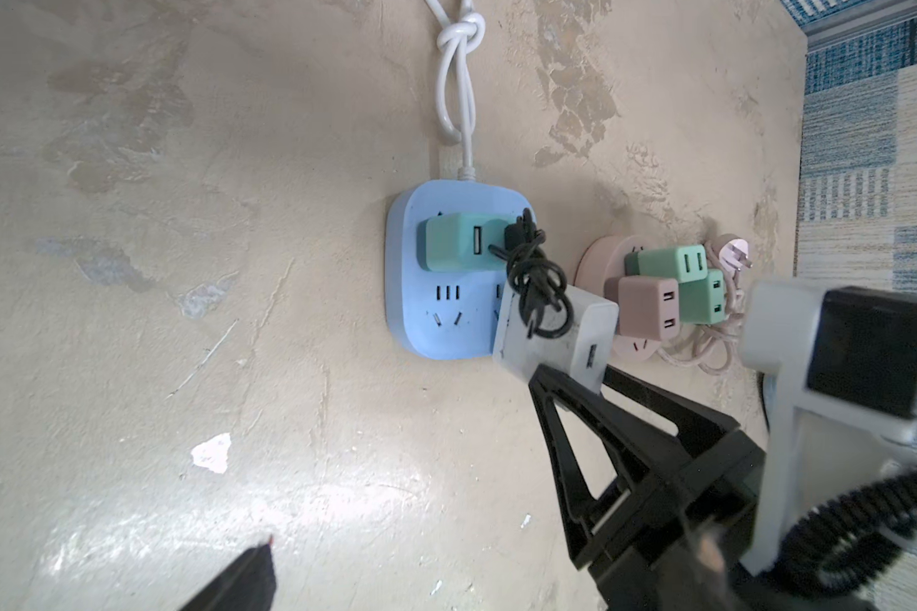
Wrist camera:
Q1. lateral delta fingertips to the teal plug seen at (461, 233)
A1. 0.6 centimetres to the left

Q2. Along the tool's pointing axis, how far past the tip is the round pink power strip seen at (602, 265)?
A2. 25.8 centimetres

Q3. How far is the blue power strip seen at (444, 307) beyond where the jaws currently end, along the gripper axis?
A3. 15.7 centimetres

